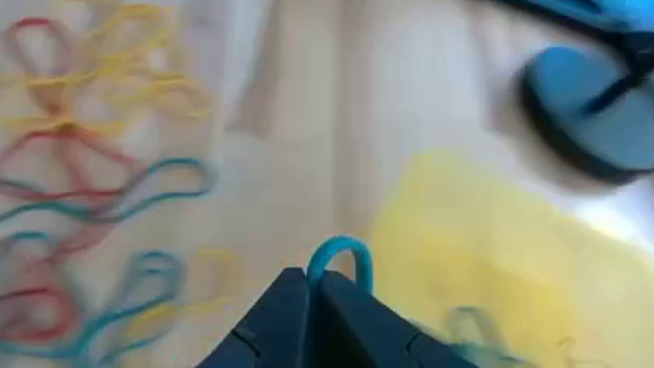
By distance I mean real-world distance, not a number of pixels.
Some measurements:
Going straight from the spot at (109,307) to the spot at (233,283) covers seven centimetres.
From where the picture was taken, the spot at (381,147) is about forty-one centimetres away.
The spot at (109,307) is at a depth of twenty-six centimetres.
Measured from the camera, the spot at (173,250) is twenty-nine centimetres away.
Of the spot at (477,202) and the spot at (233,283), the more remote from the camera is the spot at (477,202).
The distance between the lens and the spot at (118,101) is thirty-three centimetres.
